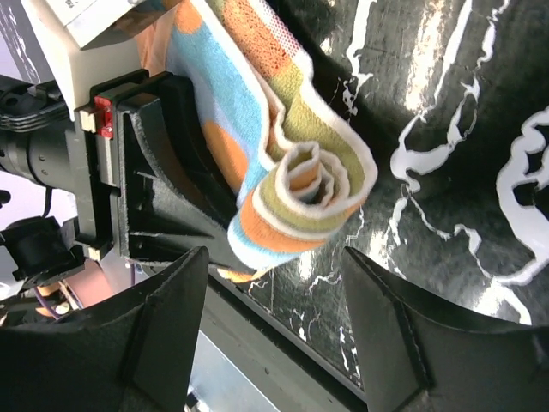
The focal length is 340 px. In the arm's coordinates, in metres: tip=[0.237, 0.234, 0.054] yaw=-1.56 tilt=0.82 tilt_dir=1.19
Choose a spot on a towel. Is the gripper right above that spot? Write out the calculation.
Towel: at (300, 171)
Where the gripper would land: (278, 250)
Gap right in the image ~ 0.003 m
Gap up in the image ~ 0.038 m
Image right, in the arm's axes = (cos(yaw), sin(yaw)) = (cos(-1.56), sin(-1.56)) = (0.011, -1.000)
Image up, in the arm's axes = (-sin(yaw), cos(yaw)) = (1.000, 0.011)
Move = gap right * image right + gap up * image up = 0.003 * (0.011, -1.000) + 0.038 * (1.000, 0.011) = (0.038, -0.003) m
Target = tip + move = (0.237, 0.234) + (0.038, -0.003) = (0.275, 0.231) m
Length of the move = sqrt(0.038**2 + (-0.003)**2) = 0.038 m
Lined up (within 0.02 m)? 0.038 >= 0.02, so no
